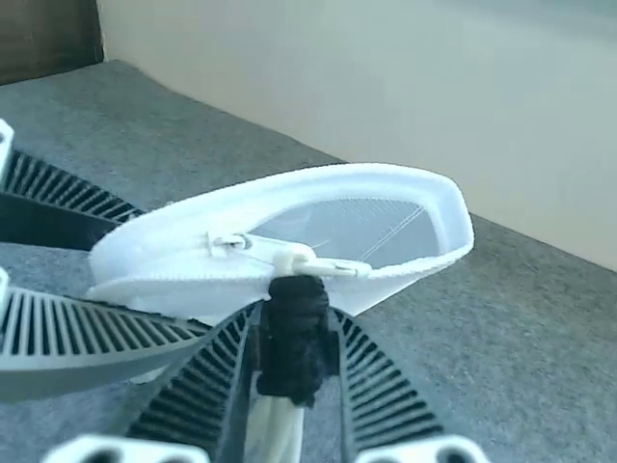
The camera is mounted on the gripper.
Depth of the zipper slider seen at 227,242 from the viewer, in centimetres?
13.3cm
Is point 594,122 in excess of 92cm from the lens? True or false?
false
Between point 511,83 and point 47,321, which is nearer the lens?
point 47,321
